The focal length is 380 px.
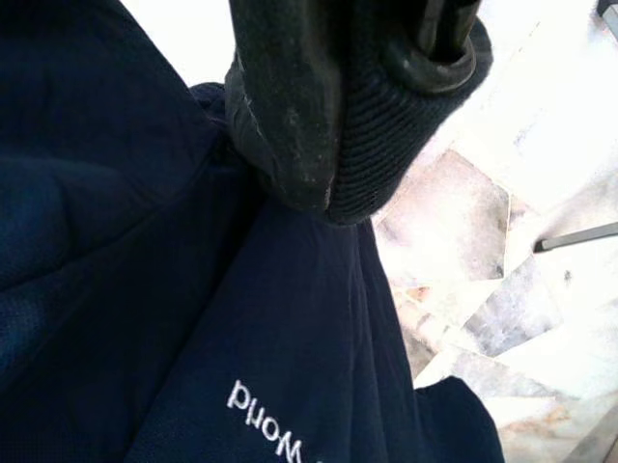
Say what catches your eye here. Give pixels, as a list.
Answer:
- navy shirt [193,317]

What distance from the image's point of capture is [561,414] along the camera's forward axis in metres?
1.067

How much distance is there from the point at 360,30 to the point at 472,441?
0.268m

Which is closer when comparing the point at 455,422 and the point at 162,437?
the point at 162,437

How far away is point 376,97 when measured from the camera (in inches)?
3.10

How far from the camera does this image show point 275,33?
7.5 cm

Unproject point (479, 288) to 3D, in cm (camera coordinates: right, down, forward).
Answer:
(38.6, 11.9, 87.7)

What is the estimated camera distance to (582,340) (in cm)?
94.8

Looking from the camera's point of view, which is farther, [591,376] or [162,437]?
[591,376]

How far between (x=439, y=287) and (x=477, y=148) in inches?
12.57

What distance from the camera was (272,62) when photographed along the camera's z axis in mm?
79

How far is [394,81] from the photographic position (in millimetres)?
77

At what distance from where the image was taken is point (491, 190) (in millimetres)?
772

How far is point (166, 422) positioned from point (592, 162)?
0.905 meters

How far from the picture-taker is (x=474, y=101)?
2.279 feet

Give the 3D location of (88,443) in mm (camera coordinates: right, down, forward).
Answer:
(-52, 49, 90)

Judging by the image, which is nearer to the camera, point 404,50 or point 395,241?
point 404,50
